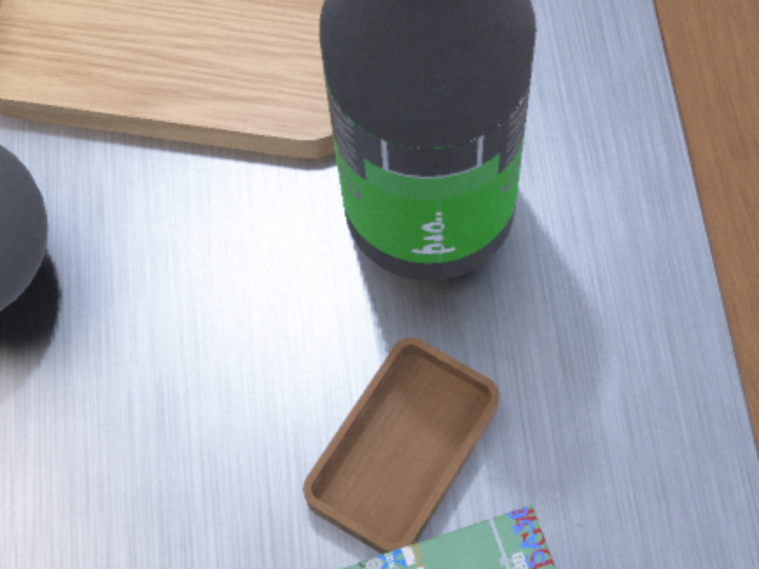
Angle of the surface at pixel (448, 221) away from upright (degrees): 0
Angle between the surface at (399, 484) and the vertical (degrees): 90
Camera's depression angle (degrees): 66
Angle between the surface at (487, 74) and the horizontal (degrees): 59
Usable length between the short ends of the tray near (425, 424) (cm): 6
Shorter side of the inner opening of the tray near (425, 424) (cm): 4
